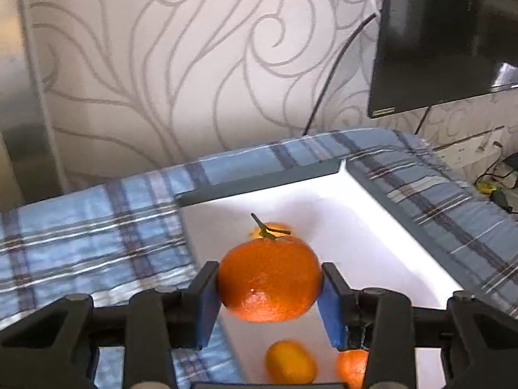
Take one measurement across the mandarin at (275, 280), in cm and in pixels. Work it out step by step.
Physical size ≈ 3.4 cm
Edges: (230, 250), (312, 305)
Size in pixels = √((312 − 230)² + (305 − 250)²) = 99 px
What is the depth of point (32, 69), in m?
0.370
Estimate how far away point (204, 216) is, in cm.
34.8
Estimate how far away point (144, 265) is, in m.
0.326
